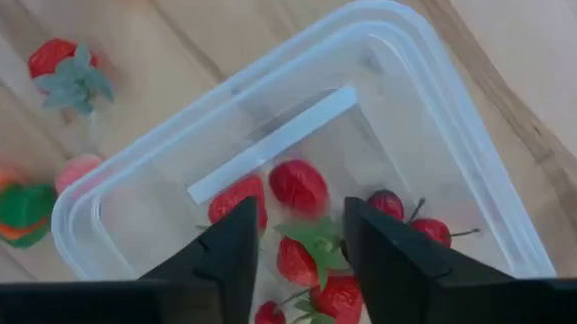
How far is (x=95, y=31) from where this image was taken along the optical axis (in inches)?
7.57

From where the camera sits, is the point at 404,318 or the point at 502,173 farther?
the point at 502,173

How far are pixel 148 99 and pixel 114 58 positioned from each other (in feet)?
0.102

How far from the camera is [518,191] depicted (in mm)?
202

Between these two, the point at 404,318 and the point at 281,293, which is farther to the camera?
the point at 281,293

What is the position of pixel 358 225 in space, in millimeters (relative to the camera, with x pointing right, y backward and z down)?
(19, -93, 18)

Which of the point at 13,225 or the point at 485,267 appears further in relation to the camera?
the point at 13,225

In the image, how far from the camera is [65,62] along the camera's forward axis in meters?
0.172

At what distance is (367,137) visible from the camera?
19.8cm

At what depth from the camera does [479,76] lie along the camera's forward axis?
18.9 cm

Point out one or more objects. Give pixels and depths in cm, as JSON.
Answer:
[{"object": "strawberry", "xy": [63, 70], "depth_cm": 17.4}]

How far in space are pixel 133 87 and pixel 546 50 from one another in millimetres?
239

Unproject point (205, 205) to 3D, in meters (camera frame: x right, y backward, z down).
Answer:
(-0.054, -0.212, 0.028)

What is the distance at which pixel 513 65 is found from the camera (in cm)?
18.7

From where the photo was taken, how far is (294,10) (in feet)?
0.602

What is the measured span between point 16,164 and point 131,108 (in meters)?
0.092

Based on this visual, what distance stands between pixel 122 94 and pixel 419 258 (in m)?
0.194

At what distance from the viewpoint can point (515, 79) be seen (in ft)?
0.617
